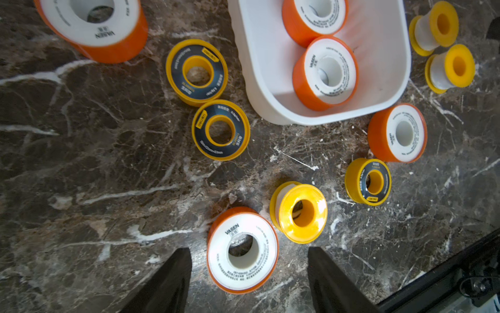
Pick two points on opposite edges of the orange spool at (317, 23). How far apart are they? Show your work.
Actual size: about 6.8 cm
Edge pixels: (283, 23), (344, 23)
Apparent size = 344 - 283 = 61 px
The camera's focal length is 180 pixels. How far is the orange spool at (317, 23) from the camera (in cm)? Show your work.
Distance from the camera = focal length * actual size / apparent size = 180 * 6.8 / 61 = 20.1 cm
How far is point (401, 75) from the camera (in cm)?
17.0
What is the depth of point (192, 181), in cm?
18.0
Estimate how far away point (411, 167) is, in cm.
25.8
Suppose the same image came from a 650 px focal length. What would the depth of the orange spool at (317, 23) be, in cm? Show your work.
Distance from the camera = focal length * actual size / apparent size = 650 * 6.8 / 61 = 72.5 cm
